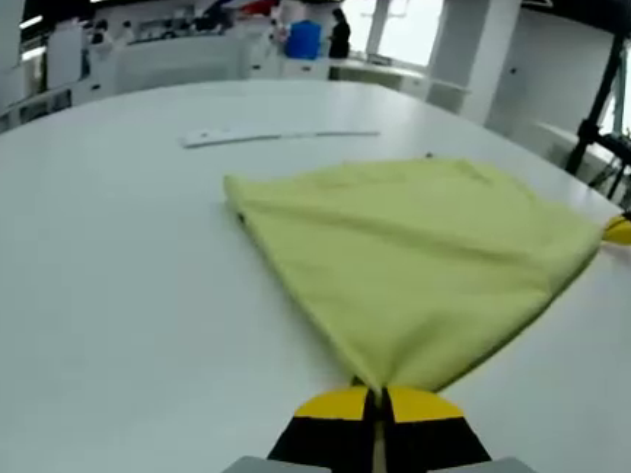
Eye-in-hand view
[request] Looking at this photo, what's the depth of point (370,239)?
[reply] The depth is 197 mm.
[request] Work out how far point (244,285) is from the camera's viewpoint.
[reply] Looks like 177 mm.
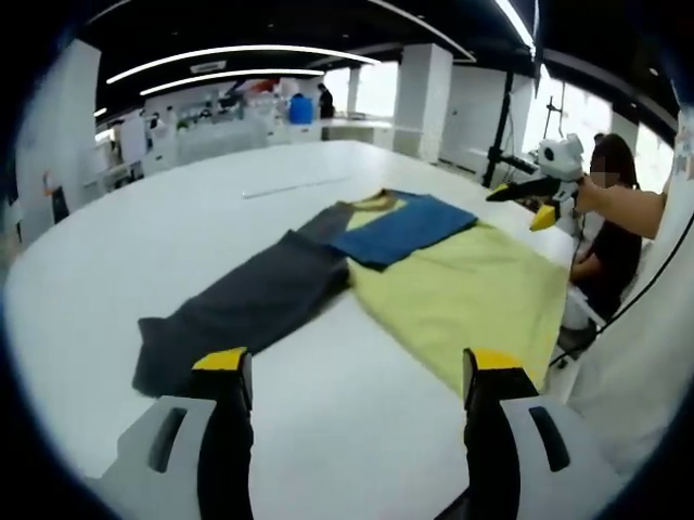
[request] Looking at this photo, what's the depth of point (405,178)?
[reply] The depth is 637 mm.
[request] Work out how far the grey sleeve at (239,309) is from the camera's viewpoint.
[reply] Looks like 218 mm.
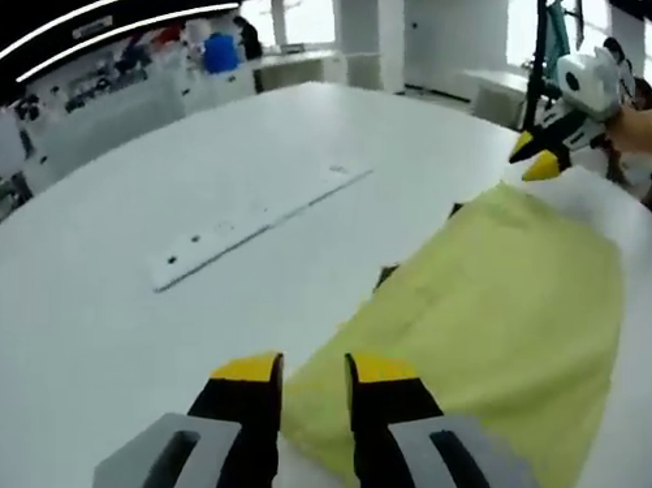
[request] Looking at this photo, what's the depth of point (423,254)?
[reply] The depth is 231 mm.
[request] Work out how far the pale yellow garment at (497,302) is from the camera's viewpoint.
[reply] Looks like 188 mm.
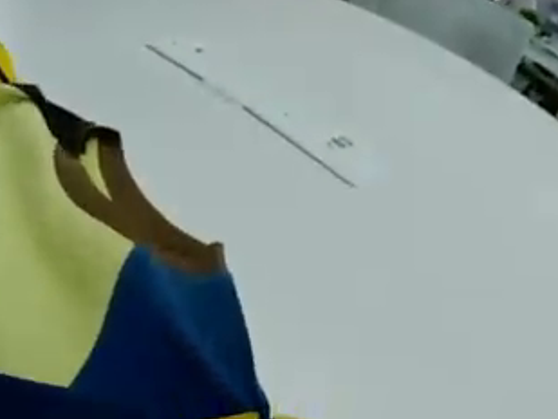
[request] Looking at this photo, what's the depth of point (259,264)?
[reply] The depth is 189 mm.
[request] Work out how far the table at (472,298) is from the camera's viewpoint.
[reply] Looks like 197 mm.
